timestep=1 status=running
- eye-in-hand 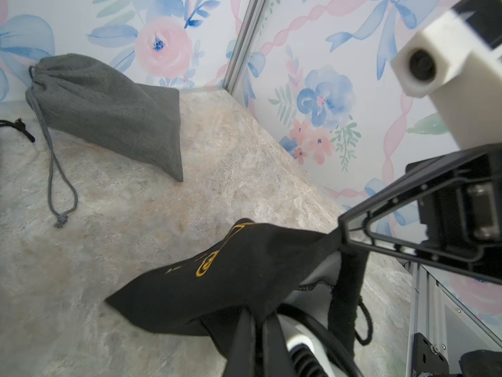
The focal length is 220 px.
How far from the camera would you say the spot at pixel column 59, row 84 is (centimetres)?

30.2 cm

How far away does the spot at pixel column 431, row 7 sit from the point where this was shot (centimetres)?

38.7 cm

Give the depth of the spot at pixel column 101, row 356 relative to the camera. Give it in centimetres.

21.9 cm

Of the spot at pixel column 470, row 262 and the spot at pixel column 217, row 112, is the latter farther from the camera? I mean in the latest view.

Yes

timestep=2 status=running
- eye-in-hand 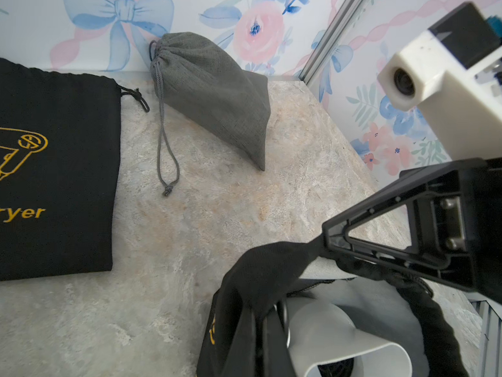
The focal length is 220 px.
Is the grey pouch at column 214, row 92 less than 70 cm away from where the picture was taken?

Yes

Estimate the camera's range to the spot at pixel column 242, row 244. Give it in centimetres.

30.3 cm

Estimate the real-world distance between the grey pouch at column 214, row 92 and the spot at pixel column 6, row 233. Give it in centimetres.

25.9 cm

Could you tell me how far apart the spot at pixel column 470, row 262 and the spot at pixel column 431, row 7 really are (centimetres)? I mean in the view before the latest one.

49.3 cm

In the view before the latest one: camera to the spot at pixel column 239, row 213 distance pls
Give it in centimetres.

40.3 cm

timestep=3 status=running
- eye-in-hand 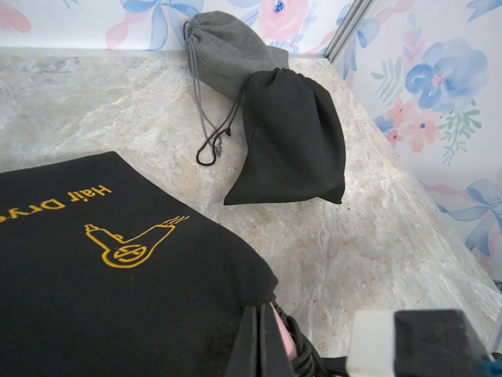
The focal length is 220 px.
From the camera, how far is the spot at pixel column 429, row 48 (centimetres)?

49.3 cm

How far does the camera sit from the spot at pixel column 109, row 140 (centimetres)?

30.7 cm

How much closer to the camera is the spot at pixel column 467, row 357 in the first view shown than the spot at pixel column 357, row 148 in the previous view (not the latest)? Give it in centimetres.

33.3 cm

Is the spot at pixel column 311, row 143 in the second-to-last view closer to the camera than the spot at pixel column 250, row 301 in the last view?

No

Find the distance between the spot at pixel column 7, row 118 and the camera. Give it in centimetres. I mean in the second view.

25.0 cm

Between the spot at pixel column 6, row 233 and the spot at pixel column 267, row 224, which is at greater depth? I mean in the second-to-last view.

The spot at pixel column 267, row 224

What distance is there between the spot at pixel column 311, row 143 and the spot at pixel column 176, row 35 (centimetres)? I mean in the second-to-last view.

32.4 cm

